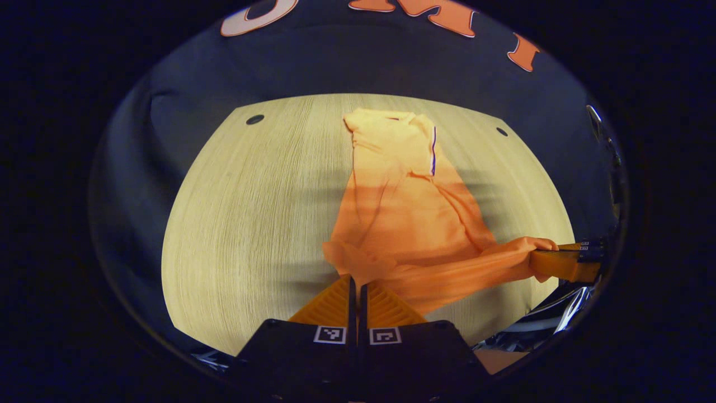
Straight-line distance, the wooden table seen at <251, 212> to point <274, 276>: 12.4 centimetres.
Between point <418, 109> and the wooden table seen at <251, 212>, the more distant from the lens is point <418, 109>.
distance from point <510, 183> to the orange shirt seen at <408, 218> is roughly 32.1 centimetres
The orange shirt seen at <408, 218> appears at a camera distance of 25.6 centimetres.
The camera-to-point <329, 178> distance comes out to 29.8 centimetres.
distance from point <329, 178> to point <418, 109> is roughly 41.4 centimetres
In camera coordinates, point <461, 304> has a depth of 19.2 centimetres.
